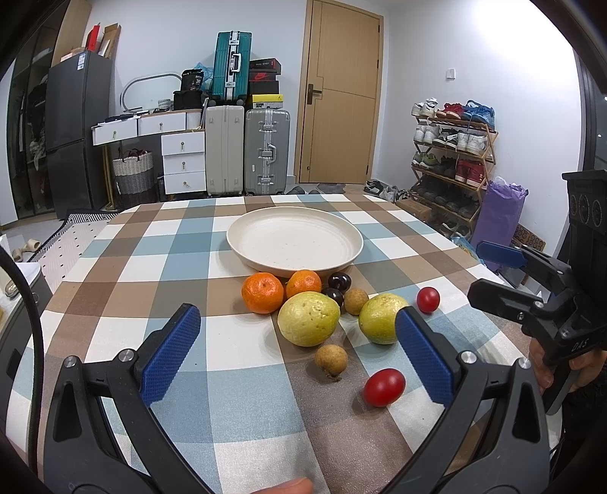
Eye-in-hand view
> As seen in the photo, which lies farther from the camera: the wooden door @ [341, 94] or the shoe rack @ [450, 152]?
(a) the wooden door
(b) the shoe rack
(a) the wooden door
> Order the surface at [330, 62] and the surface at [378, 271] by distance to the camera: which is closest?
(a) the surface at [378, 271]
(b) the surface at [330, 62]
(a) the surface at [378, 271]
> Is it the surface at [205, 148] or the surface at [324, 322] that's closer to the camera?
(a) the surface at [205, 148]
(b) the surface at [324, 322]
(b) the surface at [324, 322]
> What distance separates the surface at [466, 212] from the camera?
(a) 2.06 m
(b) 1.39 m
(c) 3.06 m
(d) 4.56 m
(b) 1.39 m
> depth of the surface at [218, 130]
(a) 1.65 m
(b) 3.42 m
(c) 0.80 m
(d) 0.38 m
(a) 1.65 m
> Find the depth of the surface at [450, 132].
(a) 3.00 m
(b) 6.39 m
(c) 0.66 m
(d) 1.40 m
(d) 1.40 m
